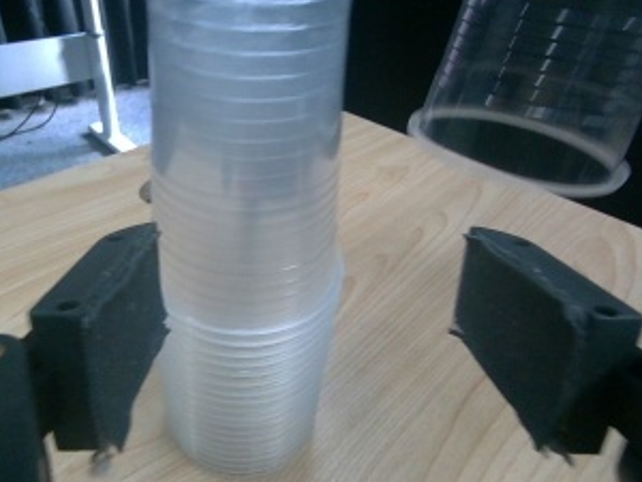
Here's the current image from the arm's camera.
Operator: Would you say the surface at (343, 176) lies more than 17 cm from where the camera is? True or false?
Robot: True.
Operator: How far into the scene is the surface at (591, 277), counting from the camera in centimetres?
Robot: Maybe 33.7 cm.
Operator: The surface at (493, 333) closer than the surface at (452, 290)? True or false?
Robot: True.
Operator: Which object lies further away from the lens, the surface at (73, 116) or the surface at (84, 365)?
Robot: The surface at (73, 116) is further.
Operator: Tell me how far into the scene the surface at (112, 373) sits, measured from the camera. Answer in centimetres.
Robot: Looks like 7.1 cm.
